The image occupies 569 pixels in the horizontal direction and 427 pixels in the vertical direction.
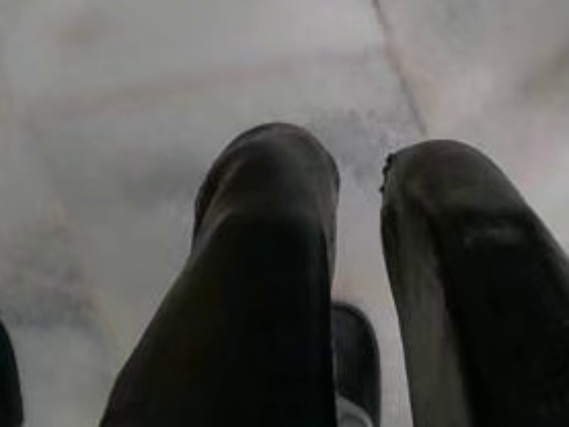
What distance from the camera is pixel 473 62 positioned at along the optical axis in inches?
24.55

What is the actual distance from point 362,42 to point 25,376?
0.373 m

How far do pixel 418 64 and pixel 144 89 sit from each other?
21.5cm

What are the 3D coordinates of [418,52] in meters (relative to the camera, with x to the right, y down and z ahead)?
(0.103, -0.124, 0.628)

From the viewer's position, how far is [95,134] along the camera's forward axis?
0.662 meters

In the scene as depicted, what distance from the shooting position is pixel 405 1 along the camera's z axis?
62.6cm

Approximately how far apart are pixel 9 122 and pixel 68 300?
5.88 inches

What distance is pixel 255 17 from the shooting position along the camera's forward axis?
2.101 ft

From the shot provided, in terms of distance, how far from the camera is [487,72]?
62.3cm

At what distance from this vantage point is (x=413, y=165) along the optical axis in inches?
3.52

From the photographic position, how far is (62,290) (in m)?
0.674

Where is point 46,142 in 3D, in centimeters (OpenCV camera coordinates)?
(-18.8, -5.7, 66.7)

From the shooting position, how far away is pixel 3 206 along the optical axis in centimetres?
67.3

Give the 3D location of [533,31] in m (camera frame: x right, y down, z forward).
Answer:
(0.191, -0.139, 0.616)

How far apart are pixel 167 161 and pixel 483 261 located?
59.8 cm

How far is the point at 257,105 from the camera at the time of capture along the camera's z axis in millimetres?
645

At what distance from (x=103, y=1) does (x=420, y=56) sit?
25.5 cm
